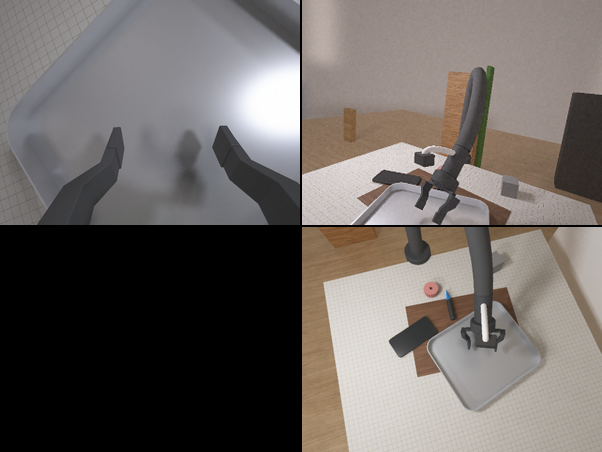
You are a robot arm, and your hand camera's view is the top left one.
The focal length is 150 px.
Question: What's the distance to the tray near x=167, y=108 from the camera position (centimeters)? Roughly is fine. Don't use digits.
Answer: fifteen centimetres

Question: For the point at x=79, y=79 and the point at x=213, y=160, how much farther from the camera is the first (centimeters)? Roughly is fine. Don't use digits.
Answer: four centimetres

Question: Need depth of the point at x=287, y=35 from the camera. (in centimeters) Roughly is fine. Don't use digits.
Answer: thirteen centimetres

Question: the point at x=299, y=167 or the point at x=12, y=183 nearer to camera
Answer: the point at x=299, y=167

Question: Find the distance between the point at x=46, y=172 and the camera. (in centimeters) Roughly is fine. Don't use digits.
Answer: seventeen centimetres

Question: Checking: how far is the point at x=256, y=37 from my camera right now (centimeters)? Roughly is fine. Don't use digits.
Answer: thirteen centimetres

